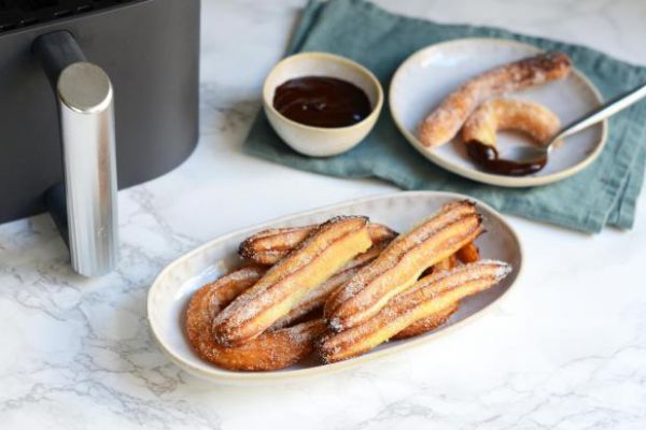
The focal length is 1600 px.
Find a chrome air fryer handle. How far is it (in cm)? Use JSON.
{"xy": [82, 154], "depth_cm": 102.4}
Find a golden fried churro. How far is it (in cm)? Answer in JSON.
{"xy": [413, 307], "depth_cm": 106.4}
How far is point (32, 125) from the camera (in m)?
1.096
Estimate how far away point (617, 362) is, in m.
1.120
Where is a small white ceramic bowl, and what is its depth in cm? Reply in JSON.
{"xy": [321, 134], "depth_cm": 120.3}
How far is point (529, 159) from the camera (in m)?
1.244
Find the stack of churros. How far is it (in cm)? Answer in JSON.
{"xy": [337, 288], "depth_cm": 108.1}
